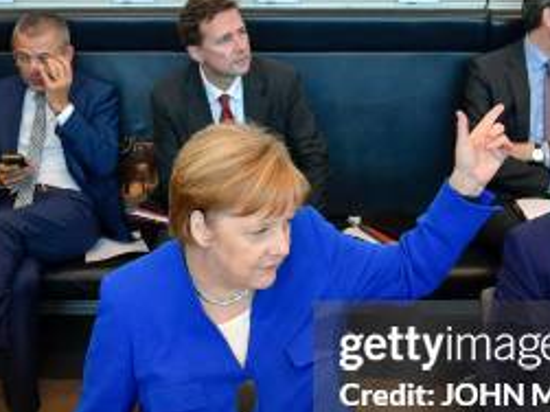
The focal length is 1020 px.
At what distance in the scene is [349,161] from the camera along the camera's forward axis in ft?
14.6

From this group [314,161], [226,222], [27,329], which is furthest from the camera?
[314,161]

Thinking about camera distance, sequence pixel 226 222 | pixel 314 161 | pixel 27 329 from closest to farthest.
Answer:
pixel 226 222 → pixel 27 329 → pixel 314 161

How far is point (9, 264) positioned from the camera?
357 cm

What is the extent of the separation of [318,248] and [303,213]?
0.37 feet

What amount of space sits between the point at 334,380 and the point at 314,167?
2045mm

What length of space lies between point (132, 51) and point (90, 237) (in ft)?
3.19

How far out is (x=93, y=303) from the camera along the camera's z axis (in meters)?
3.75

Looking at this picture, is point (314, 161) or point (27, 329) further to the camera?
point (314, 161)

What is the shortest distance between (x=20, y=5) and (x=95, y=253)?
1.44 meters

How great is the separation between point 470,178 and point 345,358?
1.53 feet

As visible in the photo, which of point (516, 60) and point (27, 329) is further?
point (516, 60)

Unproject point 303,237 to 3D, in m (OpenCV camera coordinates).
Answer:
(0.06, 0.07, 2.17)

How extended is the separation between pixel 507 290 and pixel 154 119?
2.09 m

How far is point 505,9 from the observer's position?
185 inches

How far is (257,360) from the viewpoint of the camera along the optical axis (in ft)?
6.75

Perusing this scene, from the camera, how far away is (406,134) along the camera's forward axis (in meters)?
4.47

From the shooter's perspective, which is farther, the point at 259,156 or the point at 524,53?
the point at 524,53

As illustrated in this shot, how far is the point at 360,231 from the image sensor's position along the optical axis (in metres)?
4.02

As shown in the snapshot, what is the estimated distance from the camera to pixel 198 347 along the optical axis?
2035 millimetres

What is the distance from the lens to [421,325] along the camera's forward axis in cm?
314

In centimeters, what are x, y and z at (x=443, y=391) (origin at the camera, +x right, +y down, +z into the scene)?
(53, 59, 331)

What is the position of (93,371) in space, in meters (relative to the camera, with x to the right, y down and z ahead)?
(-0.37, 0.33, 2.03)
